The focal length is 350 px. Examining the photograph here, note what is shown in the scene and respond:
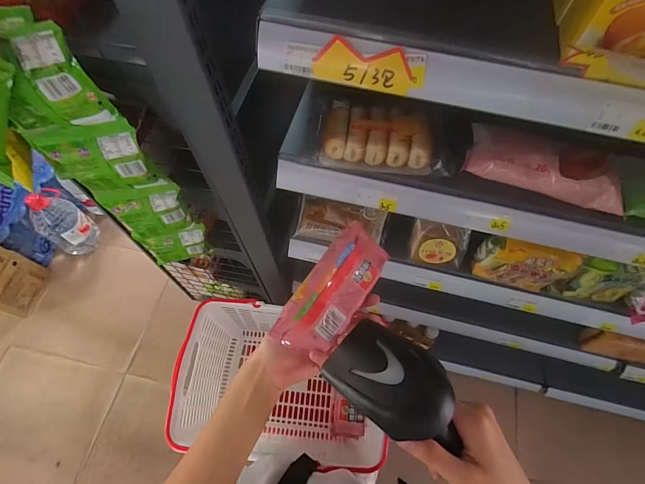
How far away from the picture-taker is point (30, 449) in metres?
1.145

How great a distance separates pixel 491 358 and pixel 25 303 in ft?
6.086

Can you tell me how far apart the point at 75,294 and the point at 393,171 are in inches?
56.97

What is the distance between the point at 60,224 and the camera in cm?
134.4

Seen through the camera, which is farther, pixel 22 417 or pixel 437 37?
pixel 22 417

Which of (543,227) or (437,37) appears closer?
(543,227)

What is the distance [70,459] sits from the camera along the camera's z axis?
1139mm

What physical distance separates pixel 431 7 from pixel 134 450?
1.500 m

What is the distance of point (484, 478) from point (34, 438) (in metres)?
1.494

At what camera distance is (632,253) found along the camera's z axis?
48.1 centimetres

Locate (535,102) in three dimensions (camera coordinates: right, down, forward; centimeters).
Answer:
(22.7, -14.9, 37.0)

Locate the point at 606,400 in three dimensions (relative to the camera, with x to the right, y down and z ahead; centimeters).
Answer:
(97.7, 54.6, 119.3)

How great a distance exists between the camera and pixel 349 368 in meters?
0.287

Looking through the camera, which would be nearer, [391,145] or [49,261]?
[391,145]

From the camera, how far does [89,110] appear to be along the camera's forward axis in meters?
0.382

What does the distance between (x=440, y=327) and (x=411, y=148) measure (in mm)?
684

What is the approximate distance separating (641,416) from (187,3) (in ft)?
5.524

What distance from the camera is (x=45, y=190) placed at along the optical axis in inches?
50.55

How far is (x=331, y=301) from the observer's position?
36.8cm

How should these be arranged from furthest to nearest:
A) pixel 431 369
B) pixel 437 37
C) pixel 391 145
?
1. pixel 437 37
2. pixel 391 145
3. pixel 431 369

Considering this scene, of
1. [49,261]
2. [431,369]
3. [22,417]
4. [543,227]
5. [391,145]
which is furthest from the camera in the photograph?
[49,261]

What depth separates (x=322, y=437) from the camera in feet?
2.376

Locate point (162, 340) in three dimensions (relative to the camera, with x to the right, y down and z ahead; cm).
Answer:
(-62.5, 38.6, 135.3)
